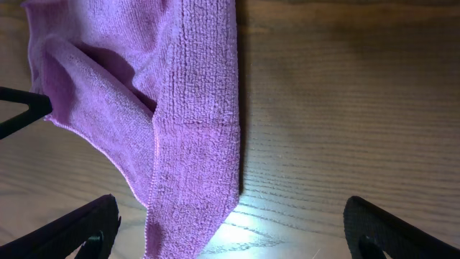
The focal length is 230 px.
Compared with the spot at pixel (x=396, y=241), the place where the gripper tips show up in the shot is higher.
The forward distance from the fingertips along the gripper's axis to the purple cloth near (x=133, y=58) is 145 mm.
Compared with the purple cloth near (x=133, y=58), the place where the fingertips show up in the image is lower.
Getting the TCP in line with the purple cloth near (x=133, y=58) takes 87 mm to the left and 41 mm up.
